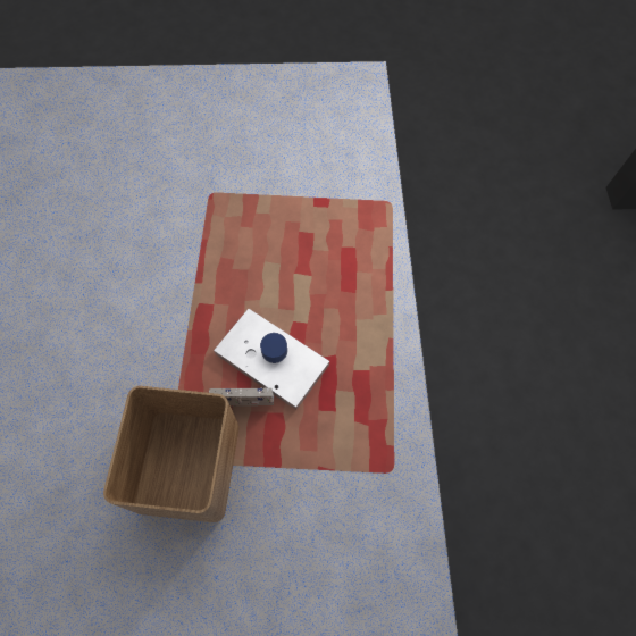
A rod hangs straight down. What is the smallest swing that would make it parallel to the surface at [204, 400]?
0 degrees
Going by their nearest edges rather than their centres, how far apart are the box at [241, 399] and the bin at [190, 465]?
2.1 cm
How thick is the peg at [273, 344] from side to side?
5.4 cm
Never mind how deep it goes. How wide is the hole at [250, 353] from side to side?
2.2 cm
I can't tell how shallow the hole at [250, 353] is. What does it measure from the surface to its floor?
1.0 cm
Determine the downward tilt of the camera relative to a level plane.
65 degrees
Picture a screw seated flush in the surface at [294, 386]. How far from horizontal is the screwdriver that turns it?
90 degrees
